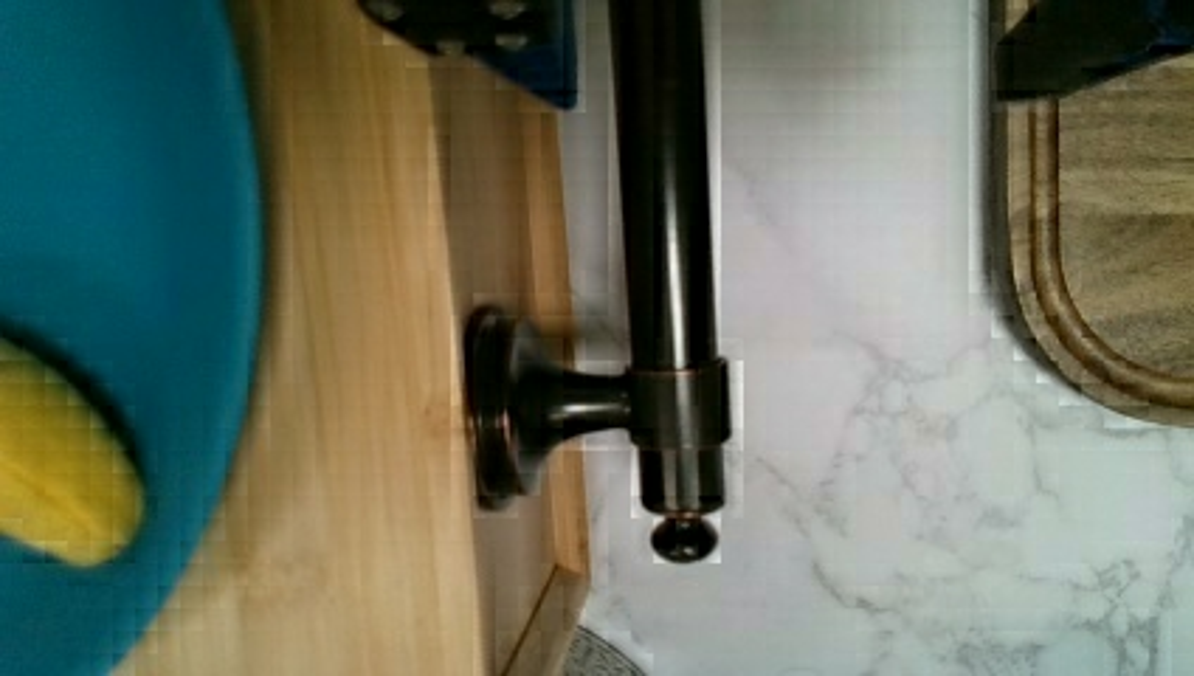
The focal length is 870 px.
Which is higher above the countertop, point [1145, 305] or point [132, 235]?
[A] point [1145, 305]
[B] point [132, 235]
[B]
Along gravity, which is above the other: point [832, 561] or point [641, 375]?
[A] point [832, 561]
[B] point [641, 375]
[B]
